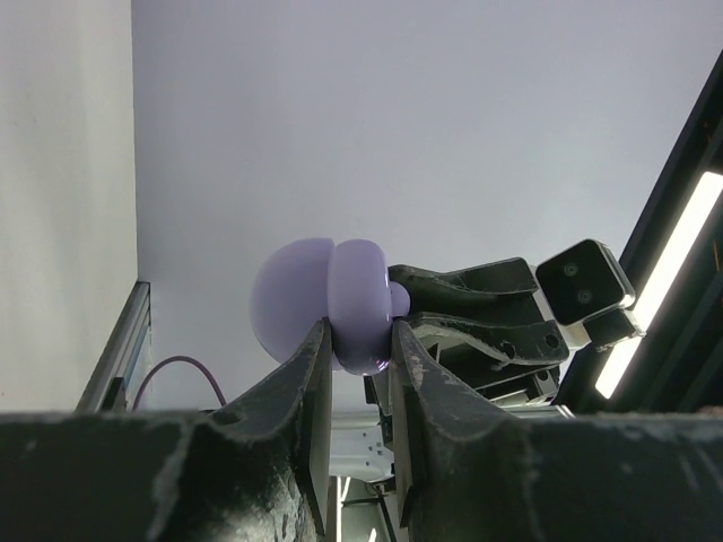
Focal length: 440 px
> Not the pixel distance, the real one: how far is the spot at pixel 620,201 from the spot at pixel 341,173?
About 22.2 inches
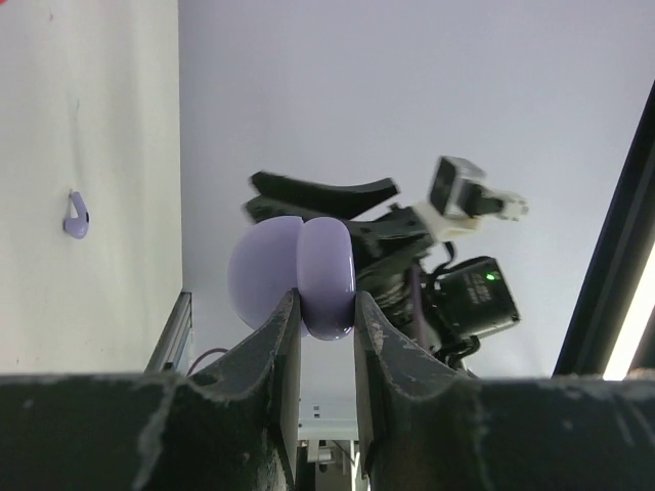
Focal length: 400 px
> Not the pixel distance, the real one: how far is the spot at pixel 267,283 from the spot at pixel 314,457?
About 45.6 inches
